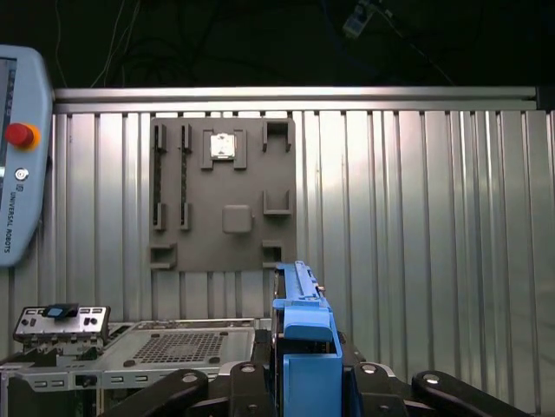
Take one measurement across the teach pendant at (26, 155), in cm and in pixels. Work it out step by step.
True size ≈ 27.0 cm
Opposite edges: (26, 48), (26, 248)
Apparent size = 248 - 48 = 200 px
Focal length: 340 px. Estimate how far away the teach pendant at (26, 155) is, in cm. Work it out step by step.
Depth = focal length · true size / apparent size = 340 · 27.0 / 200 = 45.9 cm
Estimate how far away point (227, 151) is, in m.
0.479
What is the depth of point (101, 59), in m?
1.341
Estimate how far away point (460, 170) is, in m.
0.518
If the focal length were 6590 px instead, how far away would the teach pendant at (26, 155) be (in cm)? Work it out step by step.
Depth = focal length · true size / apparent size = 6590 · 27.0 / 200 = 889.6 cm
